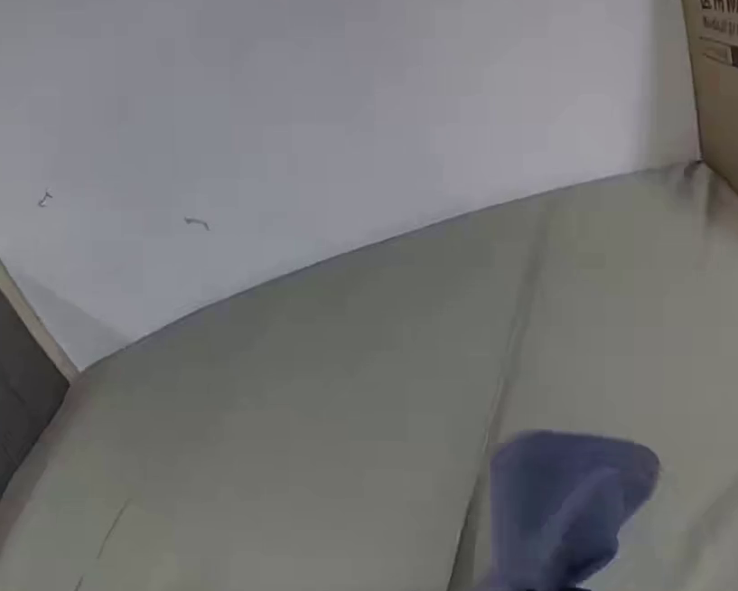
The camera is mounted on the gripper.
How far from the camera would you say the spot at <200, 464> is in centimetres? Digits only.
60.2
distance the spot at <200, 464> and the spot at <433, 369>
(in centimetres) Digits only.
31.3
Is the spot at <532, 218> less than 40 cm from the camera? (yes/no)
no
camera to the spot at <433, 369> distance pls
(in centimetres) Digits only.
54.1
